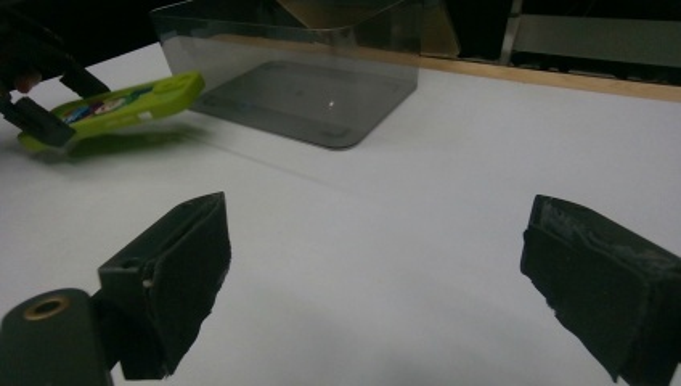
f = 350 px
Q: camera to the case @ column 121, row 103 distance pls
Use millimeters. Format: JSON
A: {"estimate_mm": 307}
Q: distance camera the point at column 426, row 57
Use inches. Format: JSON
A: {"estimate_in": 17.9}
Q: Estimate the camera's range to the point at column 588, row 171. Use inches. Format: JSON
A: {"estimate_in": 10.0}
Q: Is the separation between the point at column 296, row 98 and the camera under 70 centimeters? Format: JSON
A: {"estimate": true}
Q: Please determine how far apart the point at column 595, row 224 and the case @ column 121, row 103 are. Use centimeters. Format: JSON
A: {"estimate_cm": 35.1}
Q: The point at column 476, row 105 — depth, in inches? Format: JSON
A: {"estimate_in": 13.7}
